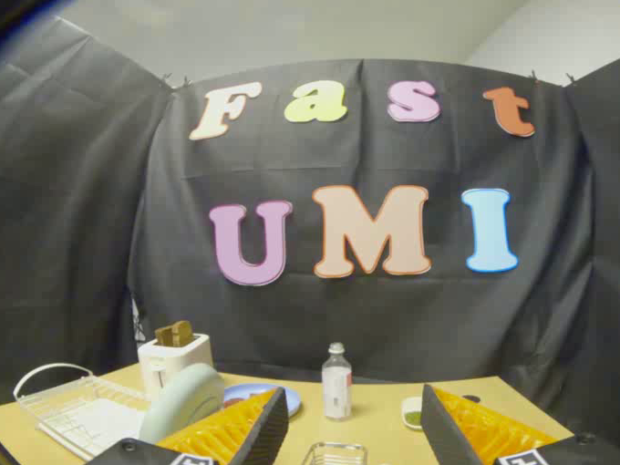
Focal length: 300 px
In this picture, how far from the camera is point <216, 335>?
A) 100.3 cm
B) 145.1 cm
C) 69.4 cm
A
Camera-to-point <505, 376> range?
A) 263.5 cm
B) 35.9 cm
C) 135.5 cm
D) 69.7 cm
D
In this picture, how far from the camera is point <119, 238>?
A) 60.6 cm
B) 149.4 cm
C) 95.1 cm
C
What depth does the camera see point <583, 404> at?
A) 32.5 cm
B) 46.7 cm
B
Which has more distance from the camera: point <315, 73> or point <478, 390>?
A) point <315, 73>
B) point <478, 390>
A
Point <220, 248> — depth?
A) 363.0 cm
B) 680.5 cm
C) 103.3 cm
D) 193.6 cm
C
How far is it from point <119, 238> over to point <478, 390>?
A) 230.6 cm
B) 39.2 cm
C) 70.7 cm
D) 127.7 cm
D
